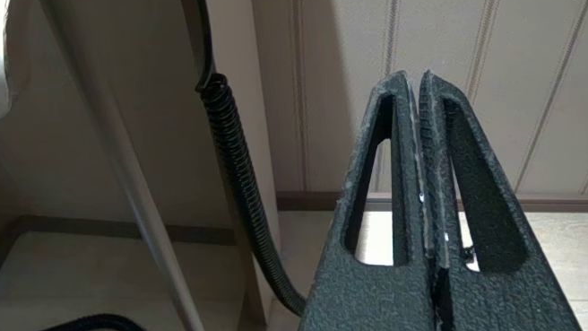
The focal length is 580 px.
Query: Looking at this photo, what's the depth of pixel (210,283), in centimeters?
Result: ~118.7 centimeters
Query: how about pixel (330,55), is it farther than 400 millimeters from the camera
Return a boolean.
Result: true
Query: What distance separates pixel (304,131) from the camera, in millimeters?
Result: ~981 millimeters
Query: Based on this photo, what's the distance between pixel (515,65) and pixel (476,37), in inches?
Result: ~3.5 inches
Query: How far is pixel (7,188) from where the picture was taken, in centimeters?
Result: ~120.5 centimeters
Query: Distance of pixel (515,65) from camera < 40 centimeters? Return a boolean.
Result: false
